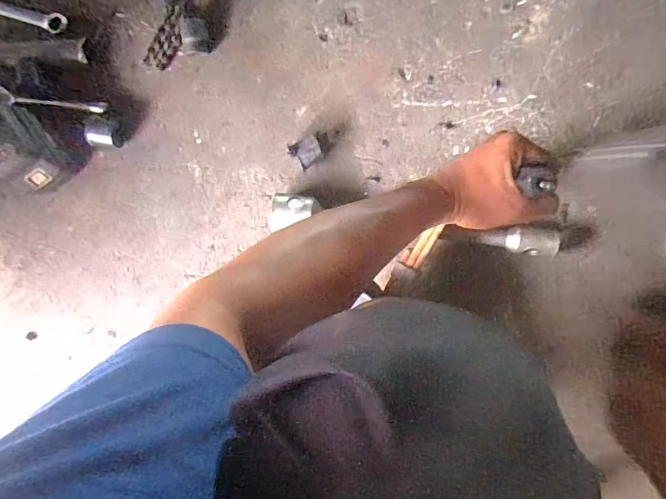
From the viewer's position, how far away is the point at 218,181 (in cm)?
68.5

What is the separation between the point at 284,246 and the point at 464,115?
1.380 feet

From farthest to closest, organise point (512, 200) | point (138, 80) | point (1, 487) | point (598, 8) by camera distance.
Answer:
point (138, 80), point (598, 8), point (512, 200), point (1, 487)

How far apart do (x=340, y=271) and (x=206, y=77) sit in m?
0.463

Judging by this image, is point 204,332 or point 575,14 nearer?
point 204,332

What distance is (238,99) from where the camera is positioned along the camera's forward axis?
0.663 m

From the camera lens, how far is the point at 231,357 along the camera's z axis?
0.846 feet

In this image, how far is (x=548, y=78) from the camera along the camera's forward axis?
61.5 cm

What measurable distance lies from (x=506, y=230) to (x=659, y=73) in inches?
12.28

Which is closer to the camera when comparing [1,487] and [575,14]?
[1,487]

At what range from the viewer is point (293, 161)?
0.657m

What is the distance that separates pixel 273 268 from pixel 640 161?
593 mm

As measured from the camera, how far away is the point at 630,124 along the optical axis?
2.016 feet

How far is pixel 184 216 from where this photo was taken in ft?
2.274

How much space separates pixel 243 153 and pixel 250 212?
0.089 m

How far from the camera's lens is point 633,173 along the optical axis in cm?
62.5

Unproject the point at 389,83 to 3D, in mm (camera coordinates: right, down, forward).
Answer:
(82, -239, 638)

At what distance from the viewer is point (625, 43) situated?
1.970 ft

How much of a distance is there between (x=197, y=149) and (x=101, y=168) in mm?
158

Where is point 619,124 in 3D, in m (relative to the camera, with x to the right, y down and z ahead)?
(0.409, -0.178, 0.615)

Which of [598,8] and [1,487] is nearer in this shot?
[1,487]

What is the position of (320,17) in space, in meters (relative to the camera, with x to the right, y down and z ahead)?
(-0.016, -0.335, 0.644)

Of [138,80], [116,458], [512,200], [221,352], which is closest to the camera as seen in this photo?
[116,458]
